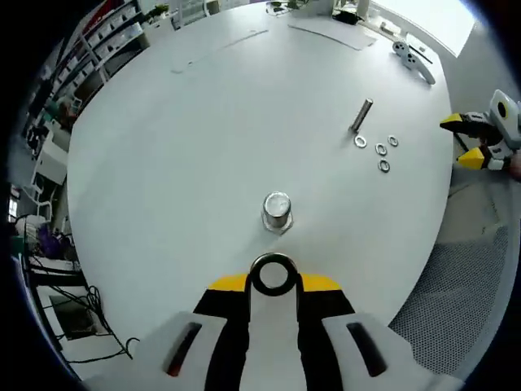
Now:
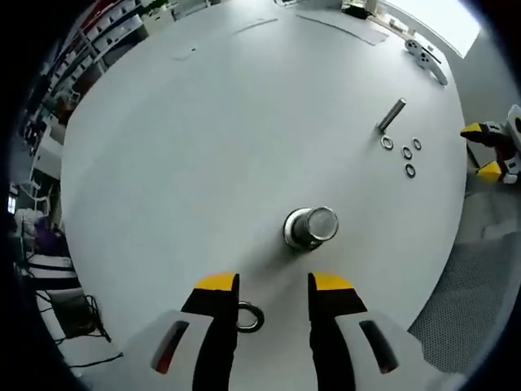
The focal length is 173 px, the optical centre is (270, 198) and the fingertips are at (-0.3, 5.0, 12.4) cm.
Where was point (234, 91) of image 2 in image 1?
[226, 102]
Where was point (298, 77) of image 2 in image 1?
[282, 87]
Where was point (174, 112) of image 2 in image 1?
[174, 120]
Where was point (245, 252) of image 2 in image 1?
[237, 252]
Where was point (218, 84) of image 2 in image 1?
[212, 95]
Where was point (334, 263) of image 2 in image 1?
[319, 263]
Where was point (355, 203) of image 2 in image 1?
[328, 198]
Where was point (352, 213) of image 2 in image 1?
[328, 211]
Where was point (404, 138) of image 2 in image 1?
[380, 137]
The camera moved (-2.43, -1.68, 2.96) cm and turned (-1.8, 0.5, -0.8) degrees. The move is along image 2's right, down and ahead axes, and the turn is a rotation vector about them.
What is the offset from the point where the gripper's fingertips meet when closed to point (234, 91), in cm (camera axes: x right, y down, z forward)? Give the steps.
Same point in image 1: (226, 102)
Lens distortion: too large to triangulate
Depth ≈ 19.5 cm
Right of the camera ≈ -4.8 cm
Down from the camera ≈ -14.2 cm
Offset = (right, down, depth) - fingertips = (-4.8, -14.2, 19.5) - (-0.3, 5.0, 12.4) = (-4.5, -19.2, 7.1) cm
If I closed now, would that point be between the fingertips? no
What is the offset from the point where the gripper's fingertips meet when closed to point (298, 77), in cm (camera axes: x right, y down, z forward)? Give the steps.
Same point in image 1: (282, 87)
Lens distortion: too large to triangulate
Depth ≈ 20.0 cm
Right of the camera ≈ 3.9 cm
Down from the camera ≈ -17.2 cm
Offset = (right, down, depth) - fingertips = (3.9, -17.2, 20.0) - (-0.3, 5.0, 12.4) = (4.2, -22.2, 7.6) cm
If I closed now, would that point be between the fingertips? no
